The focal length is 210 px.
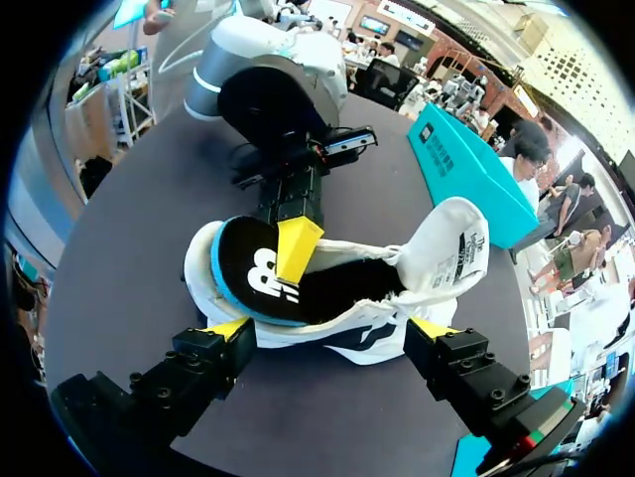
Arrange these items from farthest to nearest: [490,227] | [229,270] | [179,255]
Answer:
[490,227]
[179,255]
[229,270]

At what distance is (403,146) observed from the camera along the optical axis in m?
0.511

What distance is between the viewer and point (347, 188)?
33.5cm

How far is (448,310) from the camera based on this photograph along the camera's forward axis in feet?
0.677

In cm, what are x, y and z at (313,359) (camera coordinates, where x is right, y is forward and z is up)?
(-1.8, 19.0, -11.7)

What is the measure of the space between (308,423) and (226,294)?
169mm

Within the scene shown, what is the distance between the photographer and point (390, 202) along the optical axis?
1.162ft

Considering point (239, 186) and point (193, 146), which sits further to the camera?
point (193, 146)

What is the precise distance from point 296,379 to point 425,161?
0.518m

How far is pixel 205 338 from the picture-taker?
0.225 feet

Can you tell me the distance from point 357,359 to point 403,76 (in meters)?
2.280

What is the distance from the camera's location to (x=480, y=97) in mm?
2505

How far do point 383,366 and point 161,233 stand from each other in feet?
1.021

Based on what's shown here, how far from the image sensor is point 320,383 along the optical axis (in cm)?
17.8

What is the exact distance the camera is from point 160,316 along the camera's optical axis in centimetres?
15.4

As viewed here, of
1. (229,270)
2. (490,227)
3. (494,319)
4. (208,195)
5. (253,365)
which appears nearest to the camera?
(229,270)

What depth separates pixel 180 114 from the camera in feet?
1.033

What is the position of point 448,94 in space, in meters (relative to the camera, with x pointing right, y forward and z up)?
(2.698, 3.290, 3.416)

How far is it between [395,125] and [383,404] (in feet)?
2.380

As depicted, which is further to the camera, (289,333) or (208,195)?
(208,195)

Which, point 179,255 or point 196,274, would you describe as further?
point 179,255

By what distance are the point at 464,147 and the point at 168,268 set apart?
517 millimetres

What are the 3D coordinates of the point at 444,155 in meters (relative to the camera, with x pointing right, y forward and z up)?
(0.252, 0.382, 0.196)
